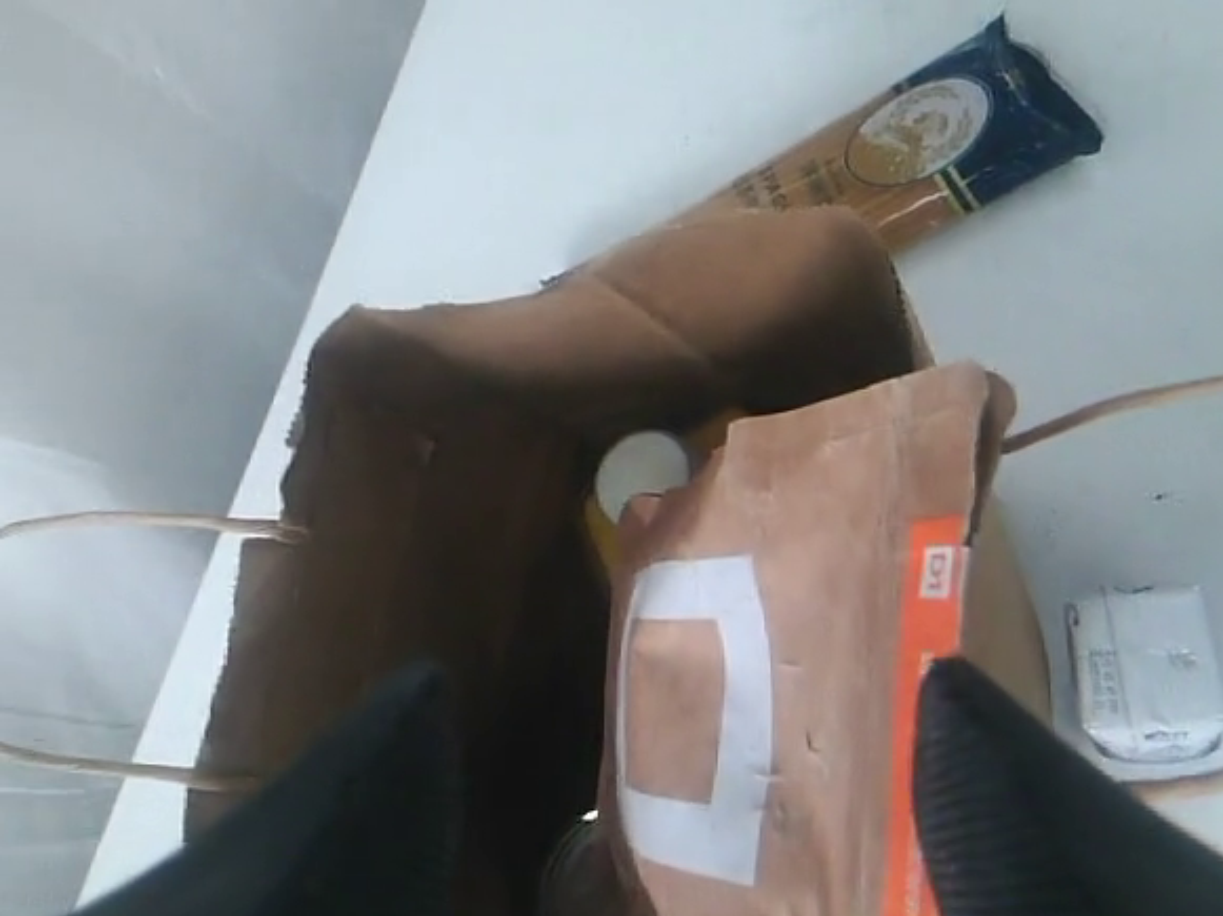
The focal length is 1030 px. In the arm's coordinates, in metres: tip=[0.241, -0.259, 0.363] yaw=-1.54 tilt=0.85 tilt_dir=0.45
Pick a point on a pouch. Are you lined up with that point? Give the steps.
Pouch: at (811, 782)
Where the gripper would land if lowered vertically: (866, 791)
Error right in the image ~ -0.015 m
Error up in the image ~ 0.003 m
Image right, in the arm's axes = (cos(yaw), sin(yaw)) = (cos(-1.54), sin(-1.54)) = (0.031, -1.000)
Image up, in the arm's axes = (-sin(yaw), cos(yaw)) = (1.000, 0.031)
Move = error right * image right + error up * image up = -0.015 * (0.031, -1.000) + 0.003 * (1.000, 0.031) = (0.003, 0.015) m
New position = tip + move = (0.241, -0.259) + (0.003, 0.015) = (0.244, -0.244) m
Distance to move = sqrt(0.003**2 + 0.015**2) = 0.015 m
Lined up (within 0.02 m)? 0.015 < 0.02, so yes
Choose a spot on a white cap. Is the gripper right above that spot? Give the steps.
White cap: at (636, 470)
Where the gripper would land if lowered vertically: (866, 791)
Error right in the image ~ -0.103 m
Error up in the image ~ 0.120 m
Image right, in the arm's axes = (cos(yaw), sin(yaw)) = (cos(-1.54), sin(-1.54)) = (0.031, -1.000)
Image up, in the arm's axes = (-sin(yaw), cos(yaw)) = (1.000, 0.031)
Move = error right * image right + error up * image up = -0.103 * (0.031, -1.000) + 0.120 * (1.000, 0.031) = (0.117, 0.107) m
New position = tip + move = (0.241, -0.259) + (0.117, 0.107) = (0.358, -0.152) m
Distance to move = sqrt(0.117**2 + 0.107**2) = 0.159 m
Lined up (within 0.02 m)? 0.159 >= 0.02, so no
